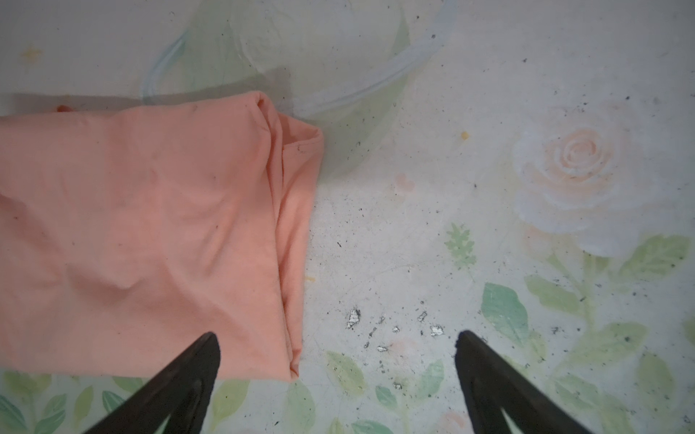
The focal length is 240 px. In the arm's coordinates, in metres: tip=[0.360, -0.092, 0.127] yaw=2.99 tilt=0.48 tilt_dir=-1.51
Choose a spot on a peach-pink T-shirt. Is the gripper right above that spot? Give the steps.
Peach-pink T-shirt: at (155, 204)
Where the gripper would land: (351, 274)
Offset right in the image ≈ -0.160 m
Offset up in the image ≈ 0.058 m
Image right, in the arm's axes = (cos(yaw), sin(yaw)) = (cos(2.99), sin(2.99)) = (-0.989, 0.151)
Image up, in the arm's axes = (-sin(yaw), cos(yaw)) = (-0.151, -0.989)
Move = offset right × image right + offset up × image up = -0.160 × (-0.989, 0.151) + 0.058 × (-0.151, -0.989) = (0.149, -0.082) m
New position = tip + move = (0.360, -0.092) + (0.149, -0.082) = (0.509, -0.174) m
Distance to move = √(0.149² + (-0.082)²) = 0.170 m
Lined up (within 0.02 m)? 0.170 ≥ 0.02, so no
